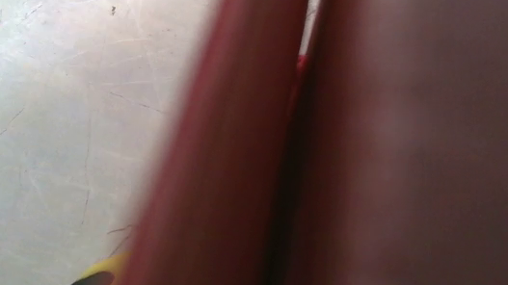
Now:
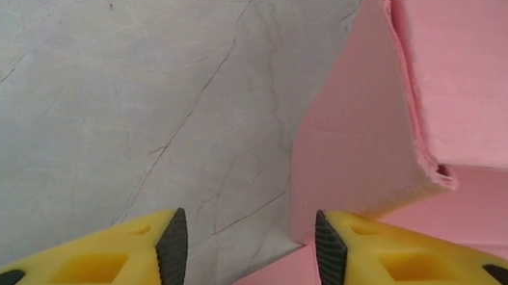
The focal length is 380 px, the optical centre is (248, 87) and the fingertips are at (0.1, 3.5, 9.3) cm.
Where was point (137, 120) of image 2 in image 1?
[106, 177]
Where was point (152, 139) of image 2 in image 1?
[120, 209]
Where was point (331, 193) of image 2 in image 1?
out of view
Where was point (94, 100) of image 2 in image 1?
[57, 136]
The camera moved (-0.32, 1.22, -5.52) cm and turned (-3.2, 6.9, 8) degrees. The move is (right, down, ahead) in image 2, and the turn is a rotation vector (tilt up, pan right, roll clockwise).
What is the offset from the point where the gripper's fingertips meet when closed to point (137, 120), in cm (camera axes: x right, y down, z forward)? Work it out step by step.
In image 1: (106, 177)
Lens distortion: small
With the camera's turn undone = (106, 177) rotated by (3.2, -6.9, -8) degrees = (67, 182)
Parallax in x = 67 - 137 = -70 px
Pixels from centre = 67 - 248 = -181 px
Depth = (focal length * move right - pixels from centre * move ahead) / parallax = (380 * (-0.32) - (-181) * (-5.52)) / (-70) = (-121.6 - 999.12) / (-70) = -1120.72 / (-70) = 16.0 cm
Right of the camera = (x - centre x) * depth / focal length = (137 - 248) * 16.0 / 380 = -4.7 cm
Down from the camera = (y - centre y) * depth / focal length = (120 - 87) * 16.0 / 380 = 1.4 cm
From the fingertips = (right, down, depth) - fingertips = (-4.7, 1.4, 16.0) - (0.1, 3.5, 9.3) = (-4.8, -2.1, 6.7) cm
Between the fingers? no
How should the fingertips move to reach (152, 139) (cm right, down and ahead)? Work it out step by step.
In image 1: (120, 209)
Lens distortion: small
With the camera's turn undone = (120, 209) rotated by (3.2, -6.9, -8) degrees = (87, 211)
Parallax in y = 211 - 139 = 72 px
Pixels from centre = 211 - 87 = 124 px
Depth = (focal length * move down - pixels from centre * move ahead) / parallax = (380 * 1.22 - 124 * (-5.52)) / 72 = (463.6 - (-684.48)) / 72 = 1148.08 / 72 = 15.9 cm
Right of the camera = (x - centre x) * depth / focal length = (152 - 248) * 15.9 / 380 = -4.0 cm
Down from the camera = (y - centre y) * depth / focal length = (139 - 87) * 15.9 / 380 = 2.2 cm
From the fingertips = (right, down, depth) - fingertips = (-4.0, 2.2, 15.9) - (0.1, 3.5, 9.3) = (-4.1, -1.3, 6.6) cm
Between the fingers? no
